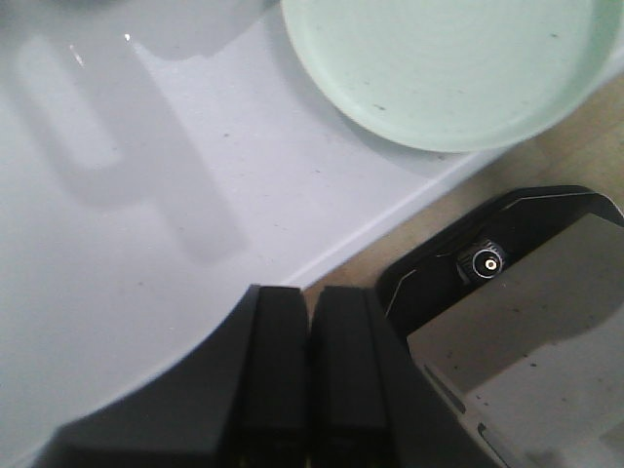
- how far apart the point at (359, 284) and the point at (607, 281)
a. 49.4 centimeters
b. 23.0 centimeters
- a. 49.4 centimeters
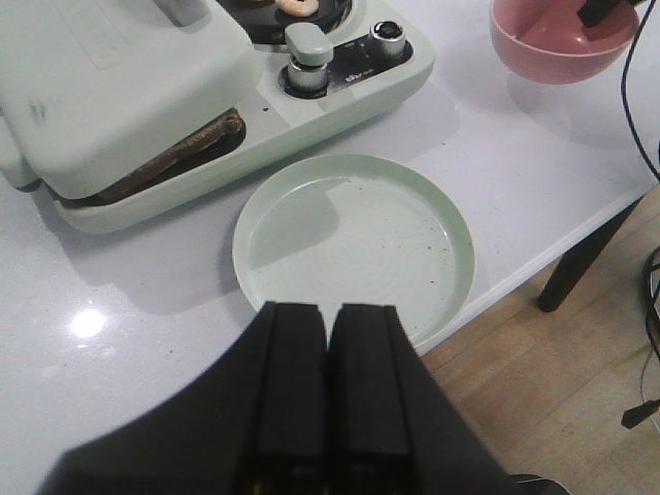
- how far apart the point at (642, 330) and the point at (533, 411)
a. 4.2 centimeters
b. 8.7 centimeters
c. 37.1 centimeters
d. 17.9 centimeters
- c. 37.1 centimeters
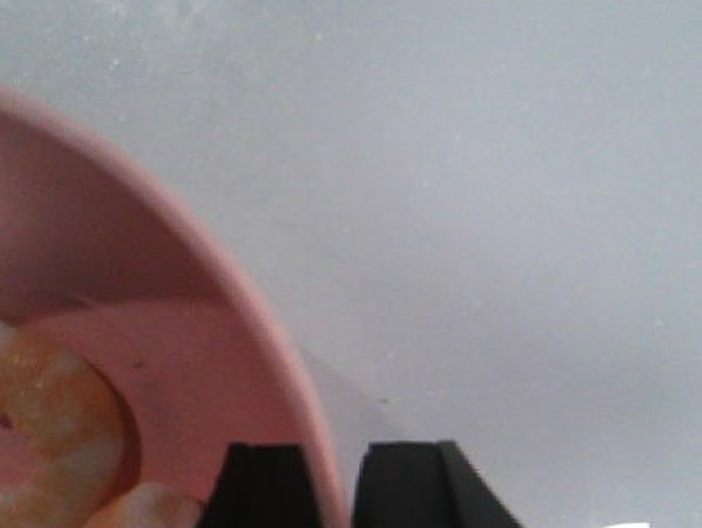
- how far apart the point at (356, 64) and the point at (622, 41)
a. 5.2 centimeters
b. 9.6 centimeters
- a. 5.2 centimeters
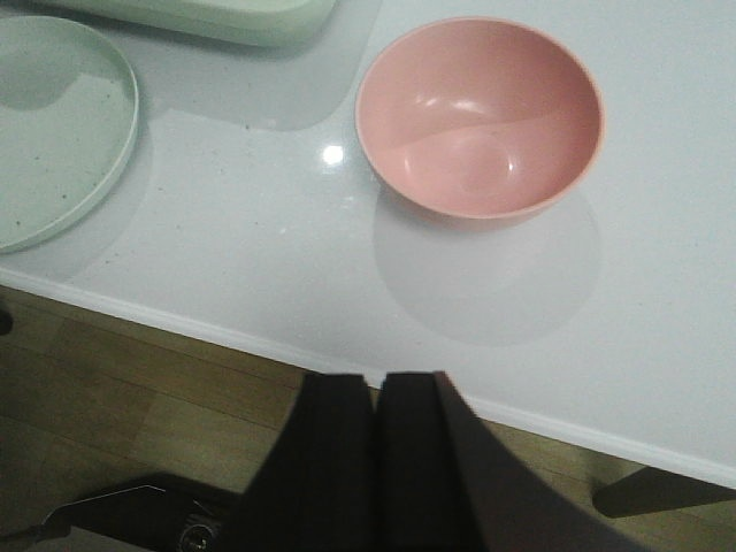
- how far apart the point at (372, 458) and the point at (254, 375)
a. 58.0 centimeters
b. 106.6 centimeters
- b. 106.6 centimeters
